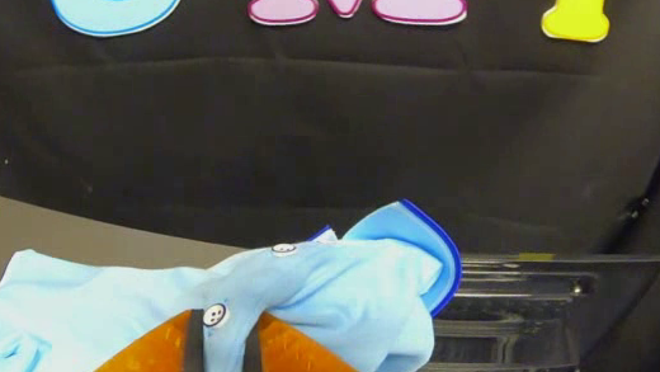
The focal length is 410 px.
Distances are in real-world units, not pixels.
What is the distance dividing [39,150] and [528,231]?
1237 mm

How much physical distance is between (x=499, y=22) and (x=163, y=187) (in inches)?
31.57

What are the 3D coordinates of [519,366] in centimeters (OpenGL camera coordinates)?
(28.5, -29.3, -47.0)

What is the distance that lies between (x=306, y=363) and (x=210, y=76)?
691 mm

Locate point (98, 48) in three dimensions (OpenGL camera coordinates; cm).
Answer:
(-44.1, 30.2, -65.7)

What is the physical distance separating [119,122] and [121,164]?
12.5 centimetres

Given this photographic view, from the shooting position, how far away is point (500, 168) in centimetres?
82.1

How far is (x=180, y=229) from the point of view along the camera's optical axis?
0.952 meters

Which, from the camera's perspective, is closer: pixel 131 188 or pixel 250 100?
pixel 250 100

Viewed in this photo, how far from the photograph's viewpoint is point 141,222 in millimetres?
947

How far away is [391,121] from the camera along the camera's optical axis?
757mm

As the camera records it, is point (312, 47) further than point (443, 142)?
No

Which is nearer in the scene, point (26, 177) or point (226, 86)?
point (226, 86)

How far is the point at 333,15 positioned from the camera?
0.631 metres

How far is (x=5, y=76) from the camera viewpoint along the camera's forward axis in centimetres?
68.4

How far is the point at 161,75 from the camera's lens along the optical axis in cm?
69.8

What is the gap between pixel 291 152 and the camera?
0.805m

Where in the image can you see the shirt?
(113, 316)
